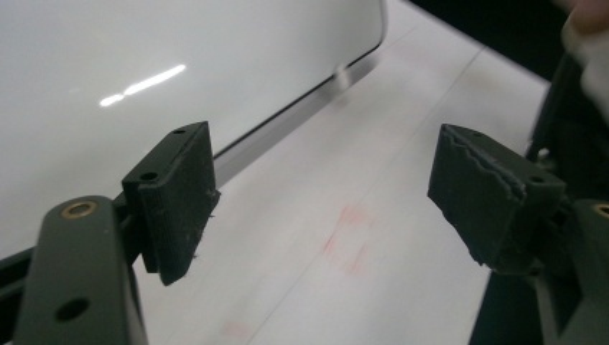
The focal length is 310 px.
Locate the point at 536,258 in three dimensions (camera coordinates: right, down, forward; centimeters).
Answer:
(5.8, 2.1, 7.8)

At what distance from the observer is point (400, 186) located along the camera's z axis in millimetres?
265

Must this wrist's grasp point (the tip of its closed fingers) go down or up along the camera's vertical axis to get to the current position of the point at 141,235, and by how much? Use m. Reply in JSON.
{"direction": "down", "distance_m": 0.020}

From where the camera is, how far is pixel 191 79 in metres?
0.180

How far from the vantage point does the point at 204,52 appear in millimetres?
185

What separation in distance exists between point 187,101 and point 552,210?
0.173 meters

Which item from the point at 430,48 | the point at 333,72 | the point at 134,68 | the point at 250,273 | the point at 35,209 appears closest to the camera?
the point at 35,209

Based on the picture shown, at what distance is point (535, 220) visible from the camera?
2.96 inches

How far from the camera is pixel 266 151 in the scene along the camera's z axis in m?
0.247

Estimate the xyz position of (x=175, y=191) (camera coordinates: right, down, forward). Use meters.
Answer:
(-0.032, 0.005, 0.078)

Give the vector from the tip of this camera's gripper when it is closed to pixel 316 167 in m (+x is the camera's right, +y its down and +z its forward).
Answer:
(0.005, 0.000, 0.144)

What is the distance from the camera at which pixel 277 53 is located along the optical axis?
0.747 feet

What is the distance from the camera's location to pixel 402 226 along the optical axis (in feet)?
0.788

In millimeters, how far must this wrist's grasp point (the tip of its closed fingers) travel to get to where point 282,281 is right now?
111

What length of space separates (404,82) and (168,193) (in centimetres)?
34.2

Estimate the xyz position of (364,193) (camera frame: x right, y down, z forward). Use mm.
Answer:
(48, 16, 250)

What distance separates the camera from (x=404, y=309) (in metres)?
0.201

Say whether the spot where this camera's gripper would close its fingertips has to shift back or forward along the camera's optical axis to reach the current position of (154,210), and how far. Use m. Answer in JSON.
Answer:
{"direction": "back", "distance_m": 0.034}

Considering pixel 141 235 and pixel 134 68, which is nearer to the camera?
pixel 141 235

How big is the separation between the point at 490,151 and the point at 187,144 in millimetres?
87

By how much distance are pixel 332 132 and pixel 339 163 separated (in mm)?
34

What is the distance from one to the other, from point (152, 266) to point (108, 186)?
0.094 meters

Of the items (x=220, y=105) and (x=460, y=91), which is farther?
(x=460, y=91)

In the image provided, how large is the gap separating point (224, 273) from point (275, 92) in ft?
0.425

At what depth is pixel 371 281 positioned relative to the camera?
206 millimetres

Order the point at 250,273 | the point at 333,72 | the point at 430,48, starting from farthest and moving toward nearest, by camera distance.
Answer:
the point at 430,48, the point at 333,72, the point at 250,273

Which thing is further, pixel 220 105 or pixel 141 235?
pixel 220 105
